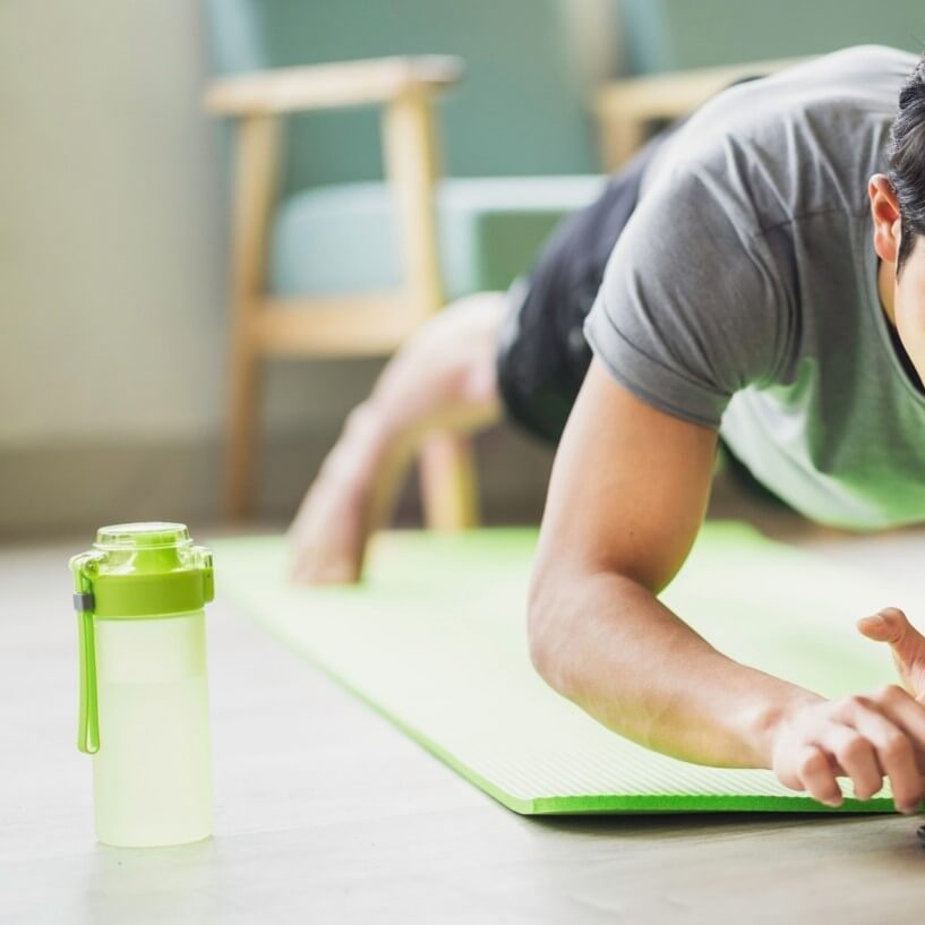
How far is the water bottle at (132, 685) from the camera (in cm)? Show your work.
Opposite edges: (140, 522), (140, 848)
Physical size ≈ 18.6 cm
Apparent size = 848 - 522 = 326 px
Focal length ≈ 3620 px
Depth = focal length · physical size / apparent size = 3620 · 18.6 / 326 = 206.5 cm
